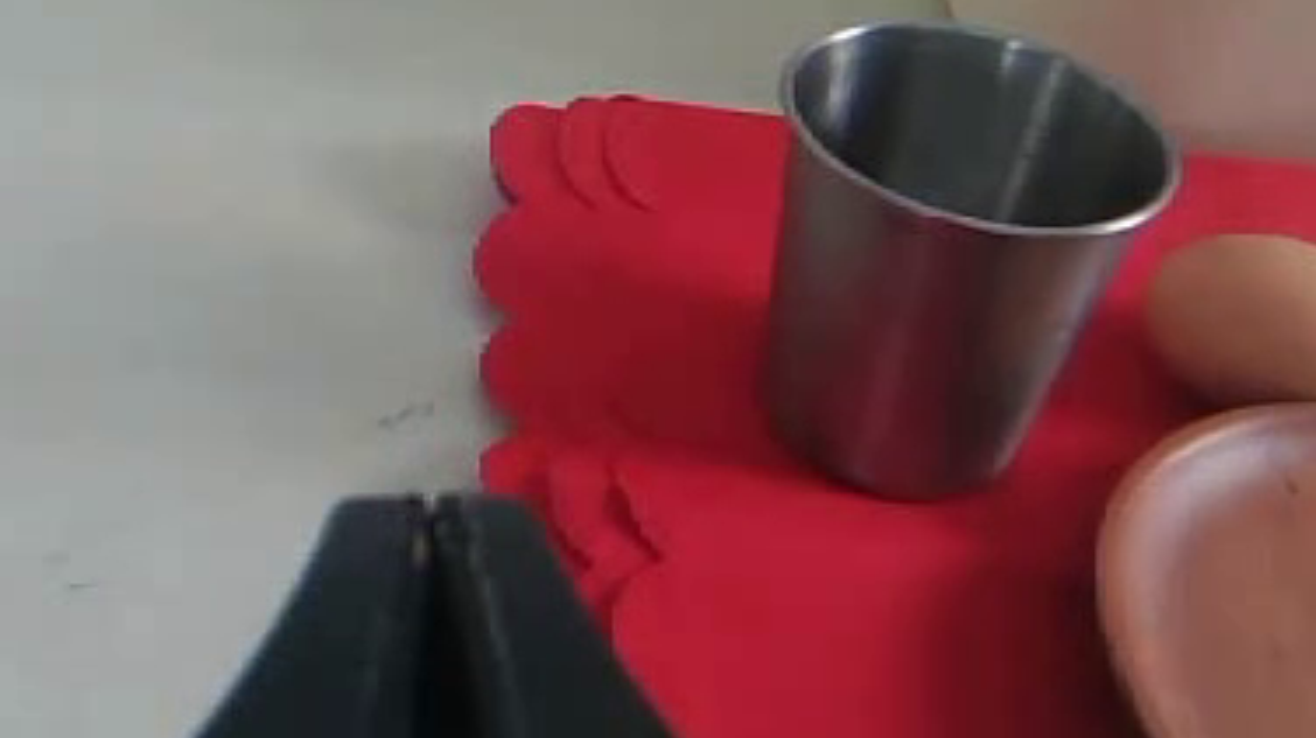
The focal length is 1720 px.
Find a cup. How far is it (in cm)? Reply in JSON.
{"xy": [946, 253], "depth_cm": 31.9}
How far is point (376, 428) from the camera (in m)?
0.38
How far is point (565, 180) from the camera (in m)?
0.43
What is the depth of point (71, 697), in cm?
31.5
